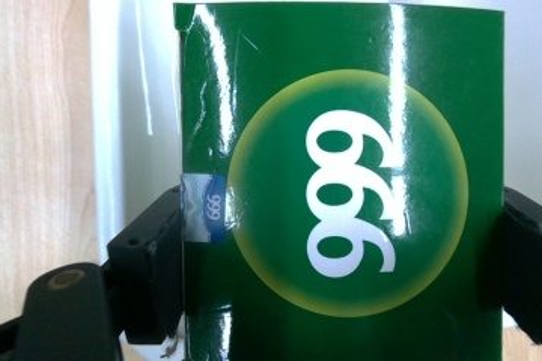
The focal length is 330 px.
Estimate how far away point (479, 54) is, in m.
0.08
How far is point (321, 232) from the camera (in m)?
0.08
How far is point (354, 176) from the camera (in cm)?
7.7
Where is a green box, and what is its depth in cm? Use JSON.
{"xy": [342, 94], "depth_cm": 7.6}
